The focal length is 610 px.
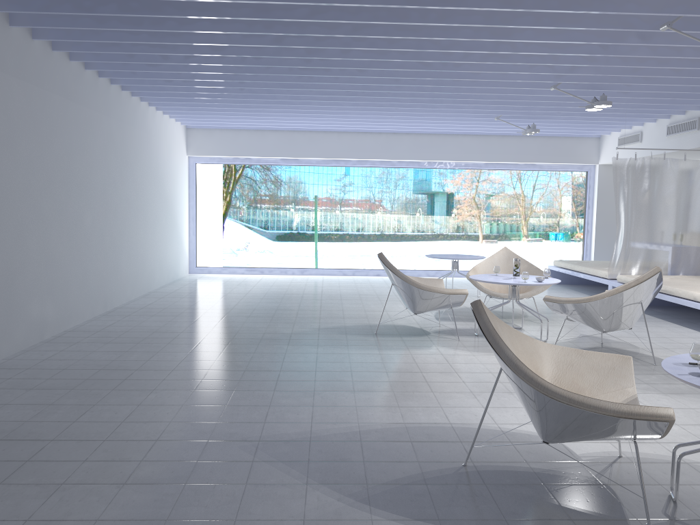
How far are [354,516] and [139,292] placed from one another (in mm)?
6074

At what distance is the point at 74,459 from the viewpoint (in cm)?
273

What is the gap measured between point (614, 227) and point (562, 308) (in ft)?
20.9

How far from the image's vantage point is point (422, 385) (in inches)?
157

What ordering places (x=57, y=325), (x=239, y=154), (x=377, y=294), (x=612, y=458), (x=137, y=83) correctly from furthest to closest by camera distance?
(x=239, y=154), (x=377, y=294), (x=137, y=83), (x=57, y=325), (x=612, y=458)

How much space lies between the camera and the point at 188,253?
10.4 meters

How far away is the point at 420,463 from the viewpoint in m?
2.75

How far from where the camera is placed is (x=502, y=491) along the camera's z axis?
8.15ft

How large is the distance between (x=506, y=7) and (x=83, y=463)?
357 cm

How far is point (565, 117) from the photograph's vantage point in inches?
336

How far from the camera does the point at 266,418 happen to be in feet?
10.8

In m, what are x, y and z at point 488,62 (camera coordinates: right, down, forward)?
(1.22, -1.76, 5.33)

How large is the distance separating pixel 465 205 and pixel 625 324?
7506 mm

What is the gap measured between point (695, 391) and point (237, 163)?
8009mm

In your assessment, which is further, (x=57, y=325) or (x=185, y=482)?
(x=57, y=325)

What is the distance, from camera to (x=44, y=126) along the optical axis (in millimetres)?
5074

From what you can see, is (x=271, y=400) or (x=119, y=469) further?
(x=271, y=400)

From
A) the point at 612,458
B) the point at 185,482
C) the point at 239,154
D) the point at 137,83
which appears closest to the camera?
the point at 185,482

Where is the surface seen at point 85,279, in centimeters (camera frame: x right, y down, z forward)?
(-261, 16, 597)

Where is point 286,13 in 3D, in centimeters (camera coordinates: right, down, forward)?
(-44, -173, 421)

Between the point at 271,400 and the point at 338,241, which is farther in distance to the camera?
the point at 338,241

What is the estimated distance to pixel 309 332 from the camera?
5.63 m

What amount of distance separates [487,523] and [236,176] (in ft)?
34.3
